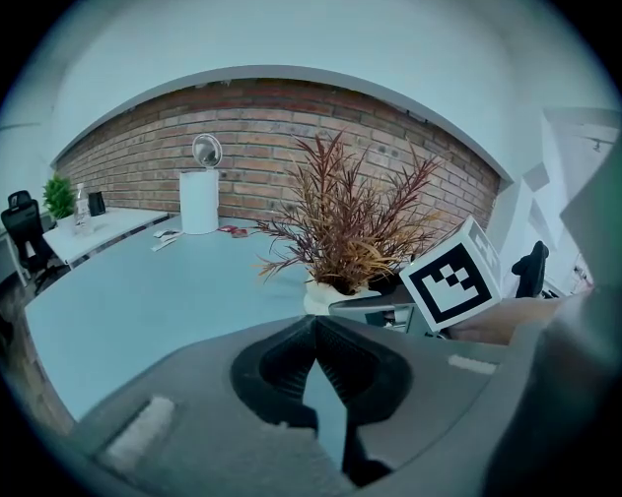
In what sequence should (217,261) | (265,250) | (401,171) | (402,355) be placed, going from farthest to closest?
(401,171) > (265,250) > (217,261) > (402,355)

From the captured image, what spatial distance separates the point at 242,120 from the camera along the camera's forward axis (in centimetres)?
49.2

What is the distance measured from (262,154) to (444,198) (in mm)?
984

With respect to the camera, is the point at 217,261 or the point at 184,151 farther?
the point at 184,151

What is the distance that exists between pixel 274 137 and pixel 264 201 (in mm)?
286

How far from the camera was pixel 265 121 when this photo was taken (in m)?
0.50

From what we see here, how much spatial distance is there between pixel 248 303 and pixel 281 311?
59mm

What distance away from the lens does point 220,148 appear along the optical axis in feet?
1.37

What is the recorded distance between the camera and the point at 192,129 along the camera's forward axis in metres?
0.48

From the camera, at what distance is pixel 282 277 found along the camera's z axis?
328 millimetres

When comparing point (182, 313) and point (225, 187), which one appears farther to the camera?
point (225, 187)

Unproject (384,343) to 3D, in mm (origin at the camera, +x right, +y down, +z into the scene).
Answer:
(38, 49, 65)

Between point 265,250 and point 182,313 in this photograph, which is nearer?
point 182,313

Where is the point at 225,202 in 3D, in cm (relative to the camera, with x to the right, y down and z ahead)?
(-40.9, -22.0, 63.4)

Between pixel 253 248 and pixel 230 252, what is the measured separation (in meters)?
0.07

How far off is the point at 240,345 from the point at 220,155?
2.010 feet

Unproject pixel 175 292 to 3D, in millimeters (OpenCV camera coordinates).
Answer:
(-254, 85, 218)

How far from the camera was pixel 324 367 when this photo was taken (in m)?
0.09

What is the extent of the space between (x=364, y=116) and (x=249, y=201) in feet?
2.12

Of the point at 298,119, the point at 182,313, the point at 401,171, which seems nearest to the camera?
the point at 182,313

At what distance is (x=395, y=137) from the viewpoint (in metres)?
0.54

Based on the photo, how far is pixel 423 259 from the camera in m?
0.11

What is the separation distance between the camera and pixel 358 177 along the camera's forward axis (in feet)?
2.02
